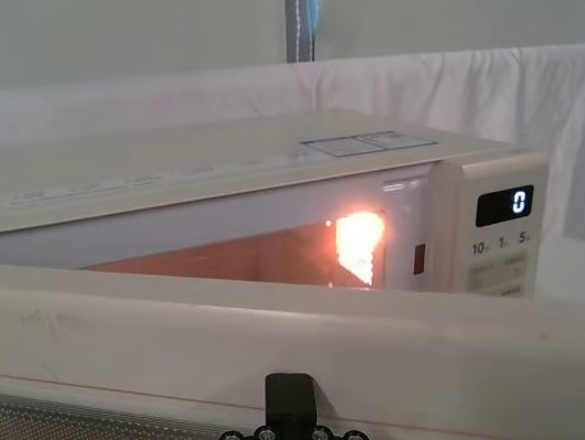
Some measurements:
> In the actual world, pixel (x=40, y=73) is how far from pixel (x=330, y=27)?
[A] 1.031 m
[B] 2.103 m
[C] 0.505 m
[C]
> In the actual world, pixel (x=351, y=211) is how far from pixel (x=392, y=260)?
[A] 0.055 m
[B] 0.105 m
[A]
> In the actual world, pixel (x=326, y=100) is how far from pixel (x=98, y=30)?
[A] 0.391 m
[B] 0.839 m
[A]
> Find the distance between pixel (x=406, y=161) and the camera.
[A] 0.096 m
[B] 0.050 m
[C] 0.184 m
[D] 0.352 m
[D]
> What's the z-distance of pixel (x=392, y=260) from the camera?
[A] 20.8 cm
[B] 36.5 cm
[B]
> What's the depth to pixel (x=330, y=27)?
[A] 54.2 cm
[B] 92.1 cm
[B]
